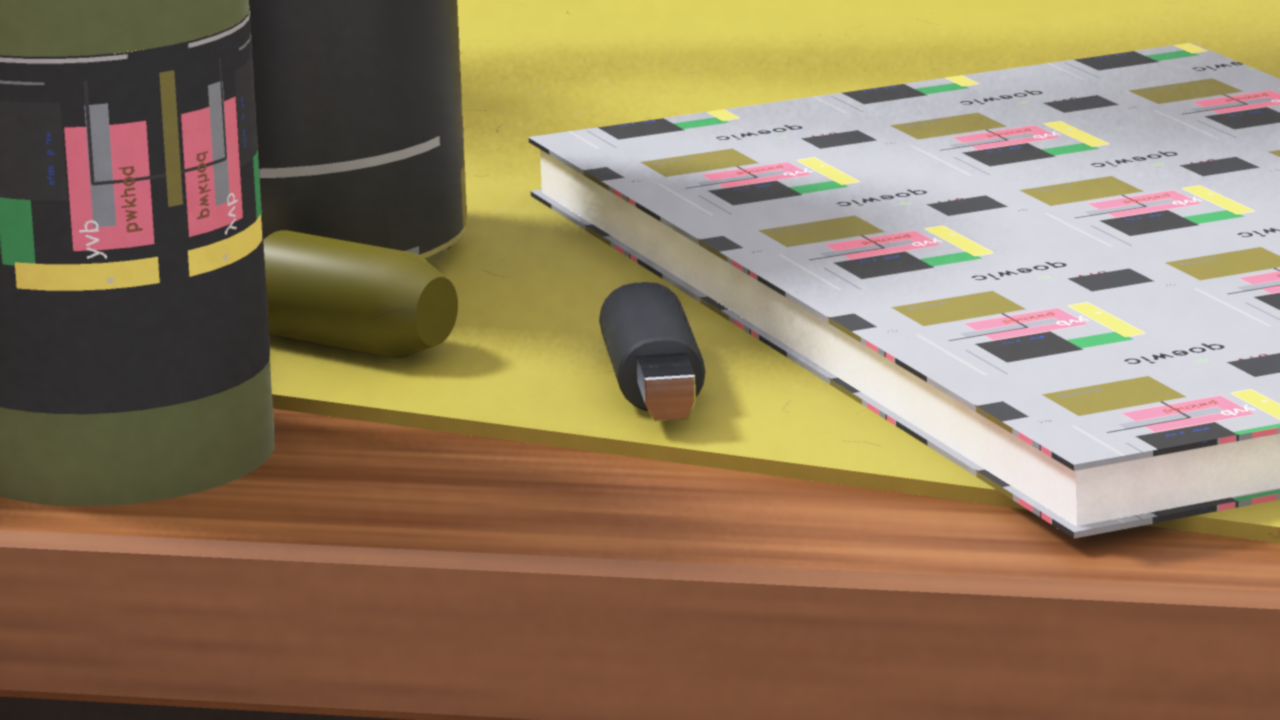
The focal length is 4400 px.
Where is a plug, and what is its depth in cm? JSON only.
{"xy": [652, 350], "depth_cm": 70.2}
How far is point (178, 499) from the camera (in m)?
0.681
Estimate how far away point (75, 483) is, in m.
0.678
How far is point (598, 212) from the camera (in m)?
0.803
